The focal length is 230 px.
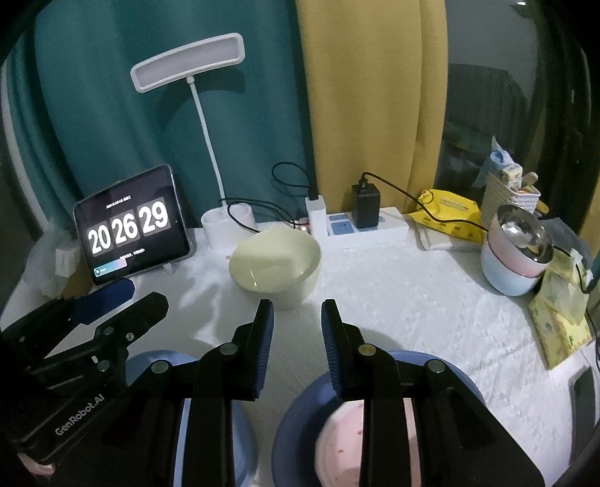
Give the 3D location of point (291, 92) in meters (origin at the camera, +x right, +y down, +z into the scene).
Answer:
(-0.008, -0.251, 0.323)

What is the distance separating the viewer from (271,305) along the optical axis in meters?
0.117

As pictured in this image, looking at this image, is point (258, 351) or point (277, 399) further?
point (277, 399)

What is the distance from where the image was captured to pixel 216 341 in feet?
0.900

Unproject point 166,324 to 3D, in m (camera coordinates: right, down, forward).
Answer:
(-0.197, 0.122, 0.295)

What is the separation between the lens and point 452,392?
4.9 centimetres

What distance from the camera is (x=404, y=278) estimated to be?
31.7 centimetres

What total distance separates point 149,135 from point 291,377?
0.465 m

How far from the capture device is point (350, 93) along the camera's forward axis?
0.269 m

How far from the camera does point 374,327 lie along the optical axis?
267mm

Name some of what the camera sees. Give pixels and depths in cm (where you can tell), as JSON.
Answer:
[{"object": "pink plate", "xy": [345, 446]}, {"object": "tabletop", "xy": [413, 300], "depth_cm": 28.6}, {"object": "cream bowl", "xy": [276, 268], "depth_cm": 35.8}, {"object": "dark blue plate", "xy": [300, 420], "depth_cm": 13.5}]

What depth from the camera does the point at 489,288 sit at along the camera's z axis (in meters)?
0.265

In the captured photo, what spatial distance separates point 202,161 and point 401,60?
0.351 m

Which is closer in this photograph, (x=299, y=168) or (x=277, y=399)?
(x=277, y=399)

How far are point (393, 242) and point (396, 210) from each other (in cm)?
7.2

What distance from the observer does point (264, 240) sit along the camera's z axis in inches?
13.29

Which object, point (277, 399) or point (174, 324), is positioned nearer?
point (277, 399)

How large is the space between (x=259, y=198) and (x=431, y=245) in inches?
12.48
